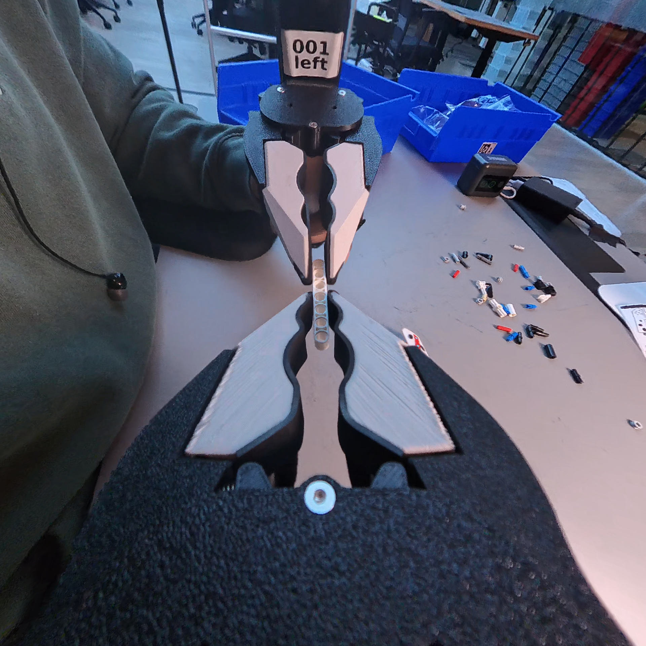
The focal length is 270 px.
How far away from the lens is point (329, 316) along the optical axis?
13.0 cm

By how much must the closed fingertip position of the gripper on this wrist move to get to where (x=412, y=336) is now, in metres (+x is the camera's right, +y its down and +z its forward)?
(0.091, 0.029, 0.123)

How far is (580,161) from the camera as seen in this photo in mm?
2962

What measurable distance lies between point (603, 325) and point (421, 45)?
3621 millimetres

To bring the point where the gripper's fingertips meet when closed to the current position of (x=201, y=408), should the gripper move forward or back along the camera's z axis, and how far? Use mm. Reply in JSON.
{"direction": "back", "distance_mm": 79}

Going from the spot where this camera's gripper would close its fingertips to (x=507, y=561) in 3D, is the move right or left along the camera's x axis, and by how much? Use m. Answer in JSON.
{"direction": "right", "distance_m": 0.030}

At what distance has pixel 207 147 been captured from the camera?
288 mm

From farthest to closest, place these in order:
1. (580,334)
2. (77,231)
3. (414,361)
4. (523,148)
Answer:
1. (523,148)
2. (580,334)
3. (77,231)
4. (414,361)

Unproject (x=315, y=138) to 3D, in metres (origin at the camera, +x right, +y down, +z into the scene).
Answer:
(-0.005, -0.127, 0.186)

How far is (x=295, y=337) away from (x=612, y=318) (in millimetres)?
480

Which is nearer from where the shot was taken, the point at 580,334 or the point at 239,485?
the point at 239,485

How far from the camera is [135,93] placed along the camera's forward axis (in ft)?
0.985

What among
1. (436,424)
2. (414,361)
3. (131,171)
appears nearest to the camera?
(436,424)

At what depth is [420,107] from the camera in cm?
61.5

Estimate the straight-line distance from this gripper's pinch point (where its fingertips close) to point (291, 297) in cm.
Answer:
15.3

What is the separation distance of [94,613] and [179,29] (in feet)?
17.014

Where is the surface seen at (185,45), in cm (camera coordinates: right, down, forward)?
(-154.2, -310.5, 303.4)

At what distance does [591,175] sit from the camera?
9.041 feet

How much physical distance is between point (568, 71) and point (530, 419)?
5855 millimetres

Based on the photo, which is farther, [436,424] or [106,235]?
[106,235]

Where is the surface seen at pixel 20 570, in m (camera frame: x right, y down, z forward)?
(-0.162, 0.133, 0.146)

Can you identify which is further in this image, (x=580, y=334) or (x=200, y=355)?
(x=580, y=334)

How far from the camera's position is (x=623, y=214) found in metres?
2.307

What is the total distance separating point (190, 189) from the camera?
310 millimetres

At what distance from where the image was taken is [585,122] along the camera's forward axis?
3.584 m

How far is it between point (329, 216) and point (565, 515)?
288 millimetres

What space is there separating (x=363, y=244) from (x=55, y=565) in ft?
1.293
